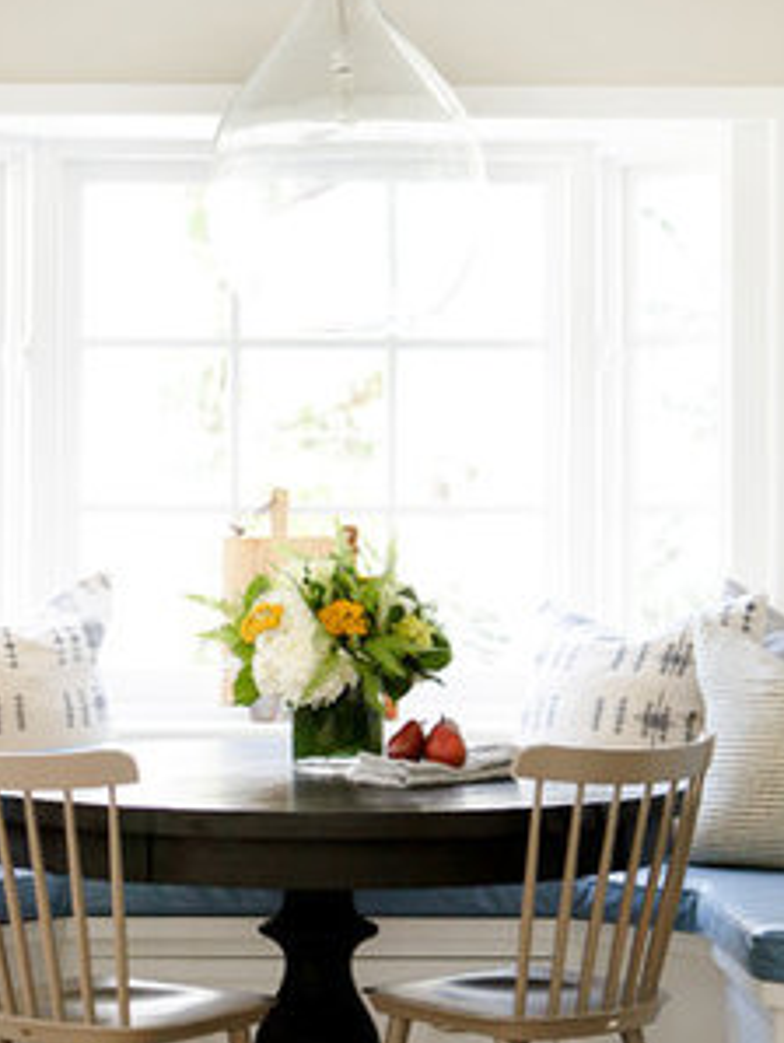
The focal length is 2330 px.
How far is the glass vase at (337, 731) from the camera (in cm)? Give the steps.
Endpoints: (289, 726), (384, 726)
Real size ≈ 16.0 cm
Size in pixels = 384 - 289 = 95 px
Distance = focal length * real size / size in pixels = 2330 * 16.0 / 95 = 392.4 cm
